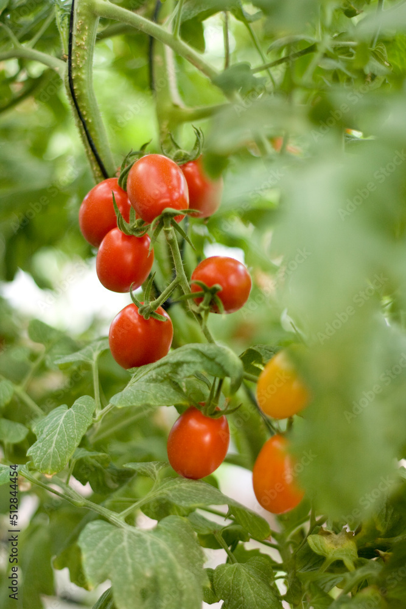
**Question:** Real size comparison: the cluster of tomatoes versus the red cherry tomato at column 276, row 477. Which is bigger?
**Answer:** The cluster of tomatoes

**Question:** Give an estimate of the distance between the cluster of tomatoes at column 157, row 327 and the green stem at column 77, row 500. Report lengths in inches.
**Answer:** 3.6 inches

